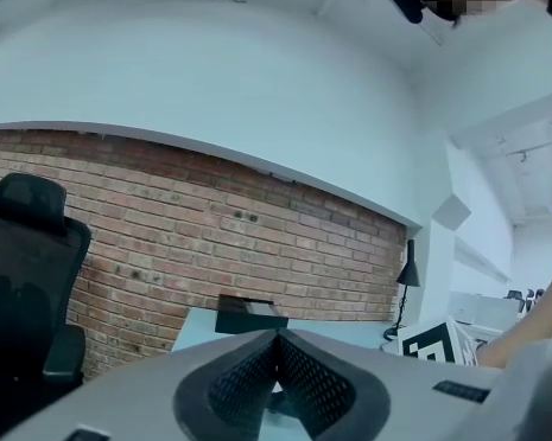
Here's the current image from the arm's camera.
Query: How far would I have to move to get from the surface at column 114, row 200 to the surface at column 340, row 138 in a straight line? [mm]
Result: about 1084 millimeters
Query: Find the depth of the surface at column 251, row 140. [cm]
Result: about 70.1 centimeters
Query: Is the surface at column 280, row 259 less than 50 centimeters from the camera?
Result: no
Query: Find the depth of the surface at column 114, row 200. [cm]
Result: about 62.8 centimeters
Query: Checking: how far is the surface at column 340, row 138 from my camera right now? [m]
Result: about 0.842 meters
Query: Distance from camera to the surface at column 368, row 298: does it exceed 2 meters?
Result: no
